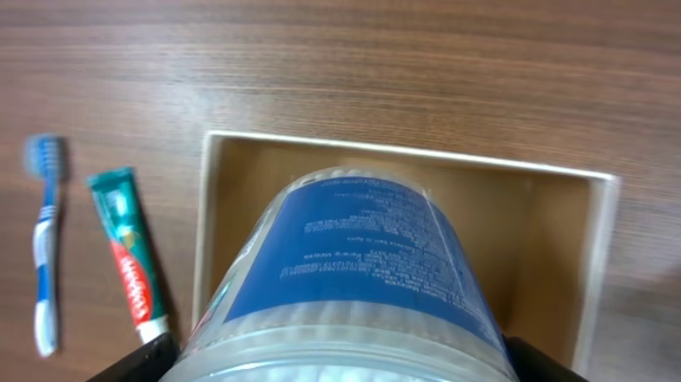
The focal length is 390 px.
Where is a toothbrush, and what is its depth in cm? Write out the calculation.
Pixel: (44, 154)
Opposite edges: (42, 134), (53, 351)
Span in pixels = √((53 - 42)² + (351 - 134)²) = 217 px
Real span ≈ 18.5 cm
Distance from the camera = focal length · real span / span in pixels = 390 · 18.5 / 217 = 33.2 cm
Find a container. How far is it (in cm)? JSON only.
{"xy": [346, 337], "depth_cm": 5.8}
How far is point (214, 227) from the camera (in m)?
0.300
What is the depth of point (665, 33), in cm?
24.3
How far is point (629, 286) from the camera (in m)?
0.260
